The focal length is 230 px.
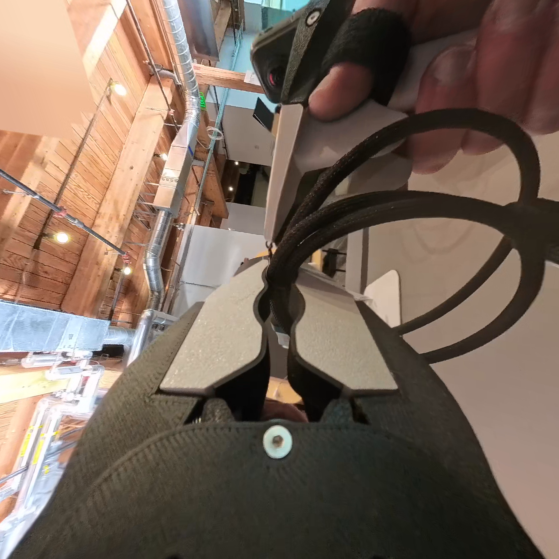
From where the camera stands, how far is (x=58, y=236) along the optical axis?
8.048ft

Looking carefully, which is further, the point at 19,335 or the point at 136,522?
the point at 19,335

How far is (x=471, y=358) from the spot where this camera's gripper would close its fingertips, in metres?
0.28

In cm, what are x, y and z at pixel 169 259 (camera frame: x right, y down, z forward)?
(-205.3, -37.7, 437.0)

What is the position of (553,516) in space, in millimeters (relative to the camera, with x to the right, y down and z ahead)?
(215, 187, 184)

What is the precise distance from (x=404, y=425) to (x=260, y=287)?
0.07 m

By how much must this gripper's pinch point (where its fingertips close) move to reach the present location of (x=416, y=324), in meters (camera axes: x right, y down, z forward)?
(0.100, 0.044, 0.030)

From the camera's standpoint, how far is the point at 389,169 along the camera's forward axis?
124mm

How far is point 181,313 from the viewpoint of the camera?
4748 mm

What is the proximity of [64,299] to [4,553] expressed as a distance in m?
2.27

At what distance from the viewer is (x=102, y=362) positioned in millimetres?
3088

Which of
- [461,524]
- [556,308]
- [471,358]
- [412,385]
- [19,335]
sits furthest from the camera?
[19,335]

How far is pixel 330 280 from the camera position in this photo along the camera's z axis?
0.347 ft

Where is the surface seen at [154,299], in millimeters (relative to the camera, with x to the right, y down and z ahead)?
(-1948, 311, 3662)

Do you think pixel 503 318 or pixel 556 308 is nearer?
pixel 503 318

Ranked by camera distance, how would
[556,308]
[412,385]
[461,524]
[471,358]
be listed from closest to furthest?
1. [461,524]
2. [412,385]
3. [556,308]
4. [471,358]

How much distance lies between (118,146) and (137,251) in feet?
5.49

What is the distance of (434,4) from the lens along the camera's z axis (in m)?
0.10

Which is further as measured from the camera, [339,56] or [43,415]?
[43,415]

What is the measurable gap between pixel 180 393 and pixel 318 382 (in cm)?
3.8

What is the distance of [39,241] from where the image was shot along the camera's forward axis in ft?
7.97

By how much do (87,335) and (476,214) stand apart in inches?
114.64

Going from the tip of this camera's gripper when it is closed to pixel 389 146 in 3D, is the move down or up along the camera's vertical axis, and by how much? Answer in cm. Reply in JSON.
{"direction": "up", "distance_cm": 4.6}

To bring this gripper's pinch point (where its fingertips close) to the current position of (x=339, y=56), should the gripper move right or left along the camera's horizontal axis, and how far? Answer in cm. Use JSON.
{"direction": "right", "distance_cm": 2.5}

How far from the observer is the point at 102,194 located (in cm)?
324.6

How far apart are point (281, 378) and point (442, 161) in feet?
1.41

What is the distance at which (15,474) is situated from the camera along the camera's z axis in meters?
2.11
